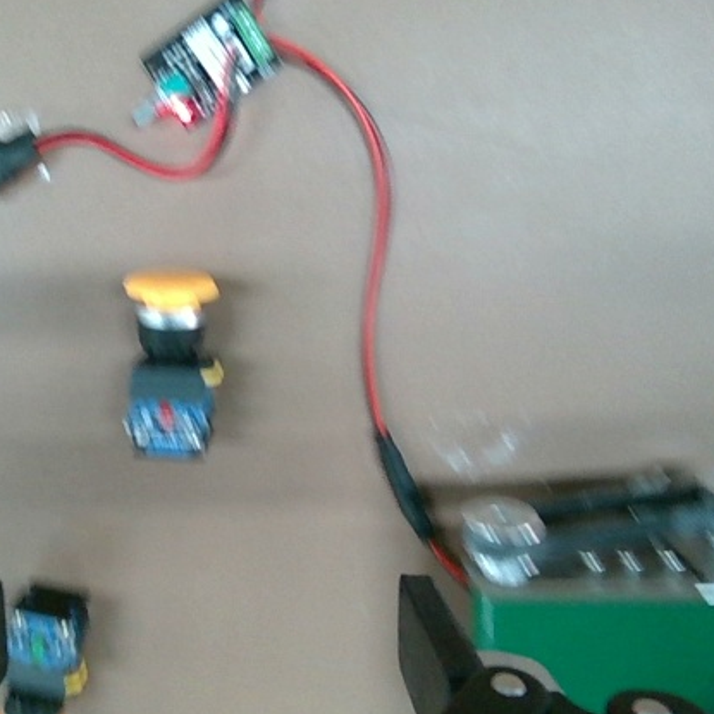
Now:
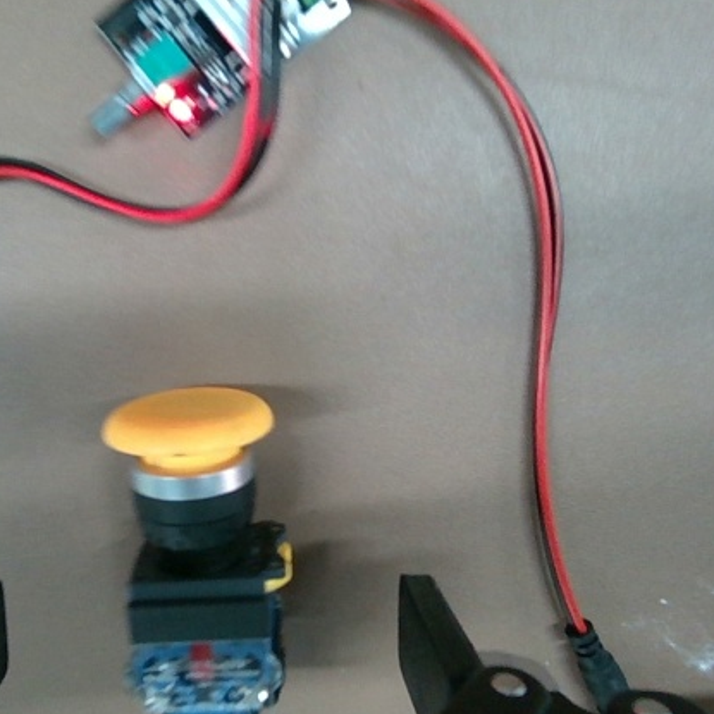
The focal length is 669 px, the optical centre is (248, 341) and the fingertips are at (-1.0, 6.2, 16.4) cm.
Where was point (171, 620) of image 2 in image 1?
[151, 385]
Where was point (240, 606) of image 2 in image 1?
[189, 386]
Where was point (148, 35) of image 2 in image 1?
[169, 70]
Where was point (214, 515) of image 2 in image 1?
[181, 339]
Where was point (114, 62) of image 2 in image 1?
[147, 82]
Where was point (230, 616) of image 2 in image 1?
[183, 389]
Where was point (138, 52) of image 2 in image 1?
[162, 78]
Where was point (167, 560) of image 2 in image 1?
[152, 359]
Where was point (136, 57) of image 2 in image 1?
[161, 81]
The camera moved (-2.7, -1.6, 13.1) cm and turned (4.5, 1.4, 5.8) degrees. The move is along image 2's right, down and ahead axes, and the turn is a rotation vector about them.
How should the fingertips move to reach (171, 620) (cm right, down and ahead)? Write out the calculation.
Same point in image 1: (151, 385)
Lens distortion: small
With the camera's turn undone = (151, 385) rotated by (-4.5, -1.4, -5.8) degrees = (141, 449)
Parallax in y = 449 - 620 = -171 px
Pixels from centre = 449 - 341 = 108 px
Depth = (focal length · move down - pixels from centre · move ahead) / parallax = (669 · (-1.6) - 108 · 13.1) / (-171) = (-1070.4 - 1414.8) / (-171) = -2485.2 / (-171) = 14.5 cm
Right of the camera = (x - centre x) · depth / focal length = (171 - 248) · 14.5 / 669 = -1.7 cm
Down from the camera = (y - centre y) · depth / focal length = (620 - 341) · 14.5 / 669 = 6.0 cm
Offset = (right, down, depth) - fingertips = (-1.7, 6.0, 14.5) - (-1.0, 6.2, 16.4) = (-0.7, -0.2, -1.9) cm
Is that point where the fingertips would close? yes
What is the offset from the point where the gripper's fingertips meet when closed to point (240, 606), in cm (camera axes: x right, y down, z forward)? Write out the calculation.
Same point in image 1: (189, 386)
Lens distortion: small
With the camera's turn undone = (189, 386) rotated by (-4.5, -1.4, -5.8) degrees = (180, 446)
Parallax in y = 446 - 606 = -160 px
Pixels from centre = 446 - 341 = 105 px
Depth = (focal length · move down - pixels from centre · move ahead) / parallax = (669 · (-1.6) - 105 · 13.1) / (-160) = (-1070.4 - 1375.5) / (-160) = -2445.9 / (-160) = 15.3 cm
Right of the camera = (x - centre x) · depth / focal length = (240 - 248) · 15.3 / 669 = -0.2 cm
Down from the camera = (y - centre y) · depth / focal length = (606 - 341) · 15.3 / 669 = 6.1 cm
Offset = (right, down, depth) - fingertips = (-0.2, 6.1, 15.3) - (-1.0, 6.2, 16.4) = (0.8, -0.1, -1.1) cm
Is that point where the fingertips would close? yes
